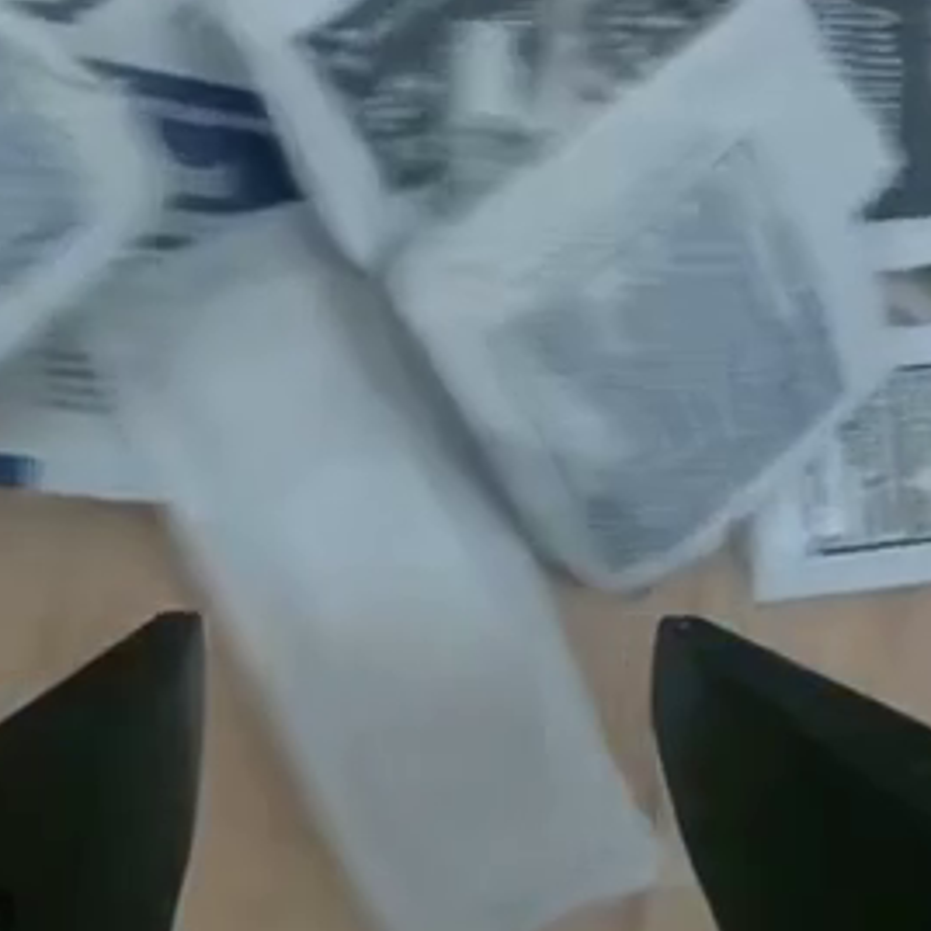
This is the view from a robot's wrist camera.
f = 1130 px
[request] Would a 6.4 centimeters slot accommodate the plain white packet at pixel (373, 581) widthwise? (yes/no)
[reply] Yes.
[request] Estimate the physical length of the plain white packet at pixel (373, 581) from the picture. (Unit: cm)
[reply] 8.6 centimeters.
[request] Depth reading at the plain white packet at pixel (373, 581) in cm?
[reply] 13.0 centimeters.
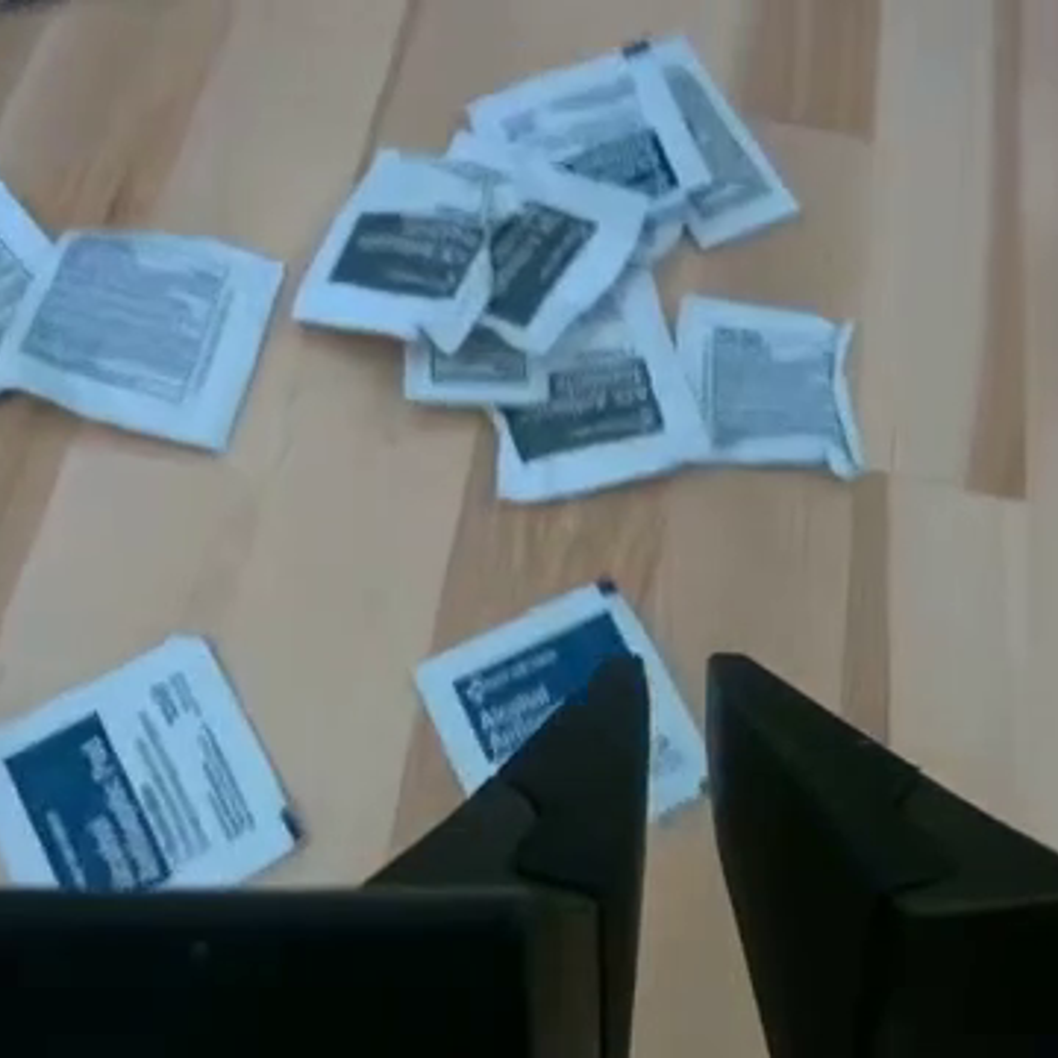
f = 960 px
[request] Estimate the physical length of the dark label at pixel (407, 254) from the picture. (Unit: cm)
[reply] 3.1 centimeters.
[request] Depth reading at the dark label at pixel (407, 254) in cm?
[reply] 21.9 centimeters.
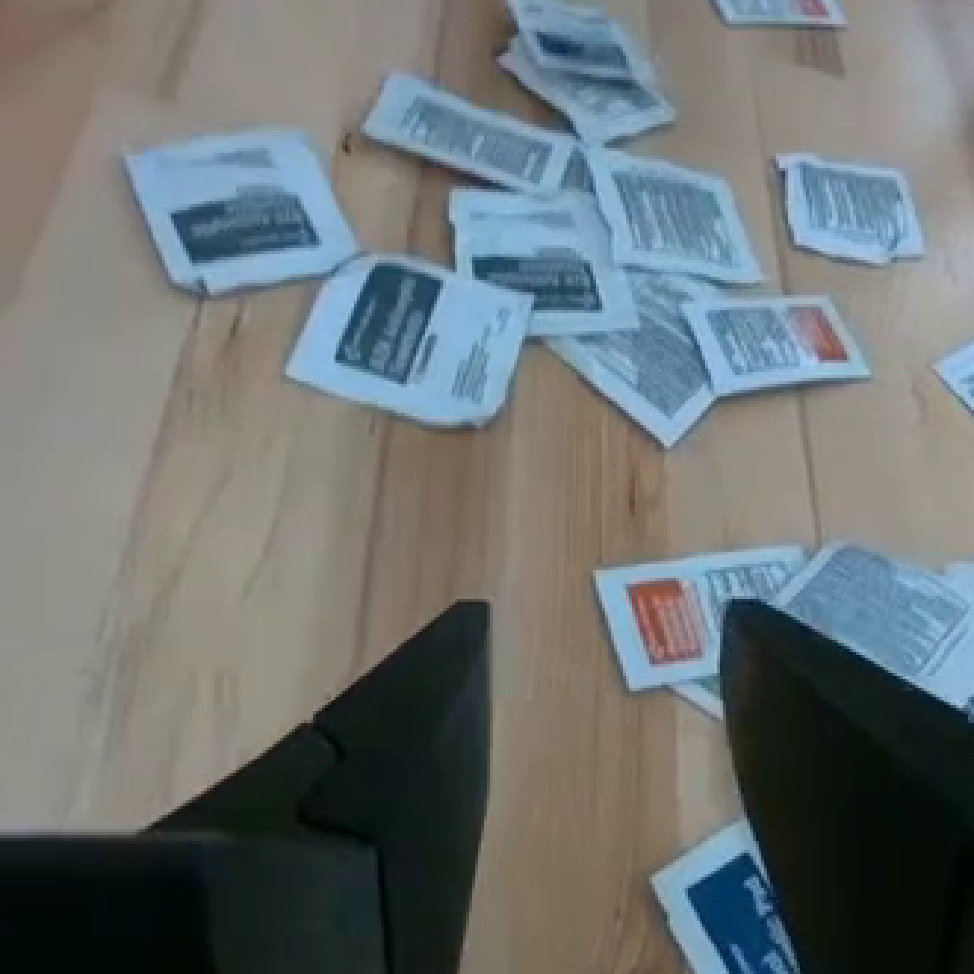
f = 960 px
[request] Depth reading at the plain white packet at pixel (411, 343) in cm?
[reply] 26.1 centimeters.
